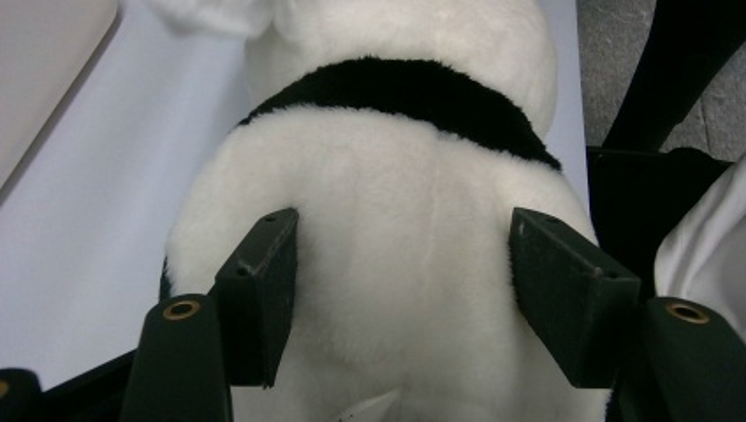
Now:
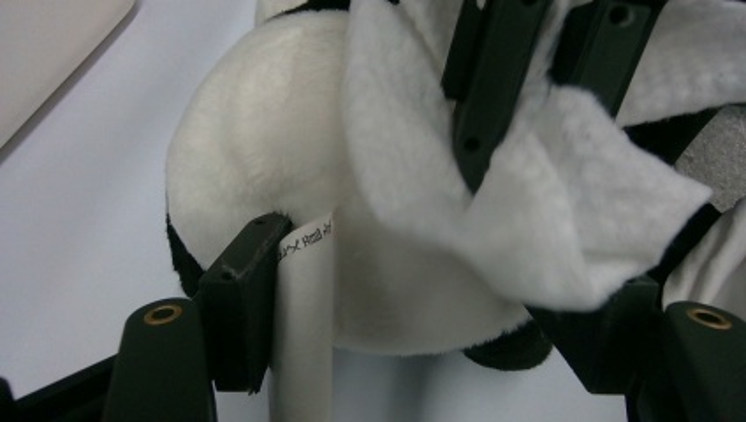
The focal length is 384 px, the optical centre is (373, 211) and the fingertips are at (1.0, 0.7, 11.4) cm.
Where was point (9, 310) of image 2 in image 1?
[34, 314]
